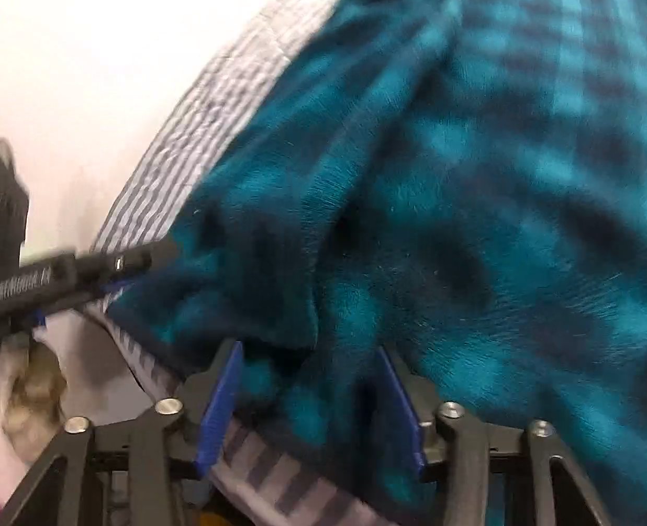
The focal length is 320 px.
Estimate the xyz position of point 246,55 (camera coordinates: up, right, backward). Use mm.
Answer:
(248, -89, -317)

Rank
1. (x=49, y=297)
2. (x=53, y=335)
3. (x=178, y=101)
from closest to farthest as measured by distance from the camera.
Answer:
(x=49, y=297), (x=53, y=335), (x=178, y=101)

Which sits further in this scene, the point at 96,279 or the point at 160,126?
the point at 160,126

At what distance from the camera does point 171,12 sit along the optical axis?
292 millimetres

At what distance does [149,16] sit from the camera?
0.901ft

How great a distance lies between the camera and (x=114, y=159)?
322 mm

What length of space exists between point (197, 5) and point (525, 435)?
527 millimetres

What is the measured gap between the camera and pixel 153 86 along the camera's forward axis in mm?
324

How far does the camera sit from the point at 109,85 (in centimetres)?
28.0

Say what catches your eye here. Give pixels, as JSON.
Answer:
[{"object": "checked fleece", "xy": [536, 211]}]

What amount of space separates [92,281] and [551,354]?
220mm

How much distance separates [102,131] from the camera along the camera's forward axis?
0.296 m

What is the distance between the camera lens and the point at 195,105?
12.30 inches

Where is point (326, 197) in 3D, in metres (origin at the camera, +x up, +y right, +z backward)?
(0.032, 0.002, -0.154)

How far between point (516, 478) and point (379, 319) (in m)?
0.097

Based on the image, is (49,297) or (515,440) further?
(49,297)

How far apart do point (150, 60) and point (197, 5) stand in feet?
0.364

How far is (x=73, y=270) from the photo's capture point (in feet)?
0.405
